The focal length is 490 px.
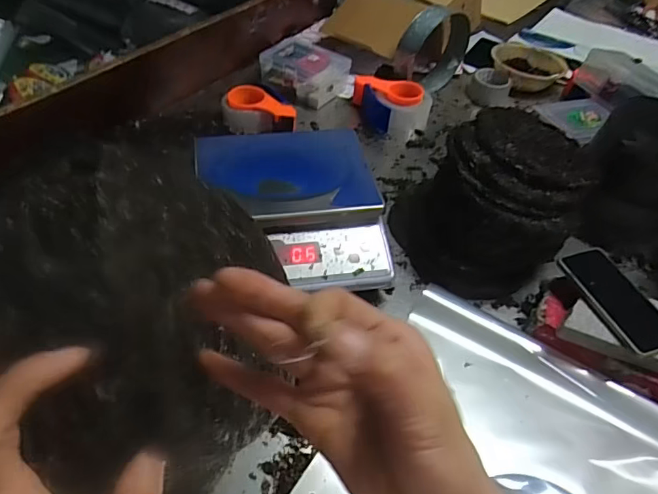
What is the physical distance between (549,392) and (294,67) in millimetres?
807

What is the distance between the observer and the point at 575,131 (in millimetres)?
970

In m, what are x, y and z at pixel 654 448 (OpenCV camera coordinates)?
(0.401, 0.249, 0.623)

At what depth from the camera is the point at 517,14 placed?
4.900 feet

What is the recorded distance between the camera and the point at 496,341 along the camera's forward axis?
0.691 meters

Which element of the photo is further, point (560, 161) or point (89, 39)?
point (89, 39)

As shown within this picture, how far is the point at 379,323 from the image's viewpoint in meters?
0.230

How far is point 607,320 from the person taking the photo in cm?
64.8

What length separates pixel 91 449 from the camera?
0.223 m

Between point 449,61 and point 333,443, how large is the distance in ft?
3.785

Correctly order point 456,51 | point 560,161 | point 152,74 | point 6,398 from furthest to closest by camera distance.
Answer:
1. point 456,51
2. point 152,74
3. point 560,161
4. point 6,398

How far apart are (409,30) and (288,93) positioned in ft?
0.963

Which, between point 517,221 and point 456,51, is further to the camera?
point 456,51

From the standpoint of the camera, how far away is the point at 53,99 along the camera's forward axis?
0.779 m

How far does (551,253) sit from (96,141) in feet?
2.569

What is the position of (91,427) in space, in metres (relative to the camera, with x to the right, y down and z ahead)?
(-0.109, 0.083, 0.220)

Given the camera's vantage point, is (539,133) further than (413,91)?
No

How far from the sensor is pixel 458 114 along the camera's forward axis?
114.7 cm

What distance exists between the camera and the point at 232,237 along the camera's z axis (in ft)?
1.155

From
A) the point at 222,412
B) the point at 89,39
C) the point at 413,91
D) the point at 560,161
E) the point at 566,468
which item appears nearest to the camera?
the point at 222,412

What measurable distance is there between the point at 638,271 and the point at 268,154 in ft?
2.099

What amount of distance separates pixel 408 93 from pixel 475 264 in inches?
19.25

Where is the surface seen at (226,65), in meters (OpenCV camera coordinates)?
(-0.238, -0.420, 1.117)
